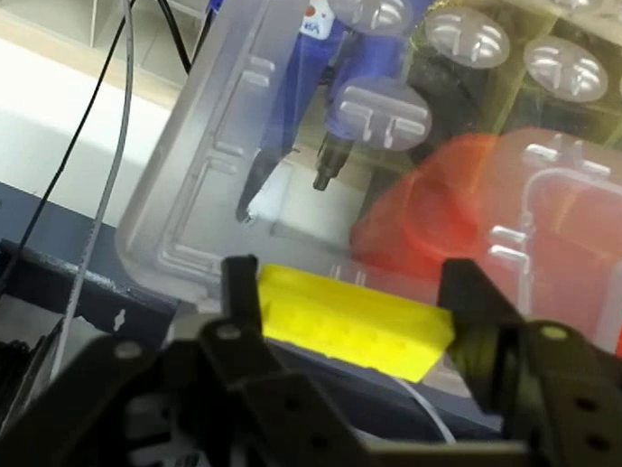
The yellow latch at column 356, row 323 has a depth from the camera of 6.2 inches.
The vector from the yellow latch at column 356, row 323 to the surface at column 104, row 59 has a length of 22.7 inches.
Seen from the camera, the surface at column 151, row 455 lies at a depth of 4.5 inches.
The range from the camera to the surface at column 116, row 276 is 17.9 inches.
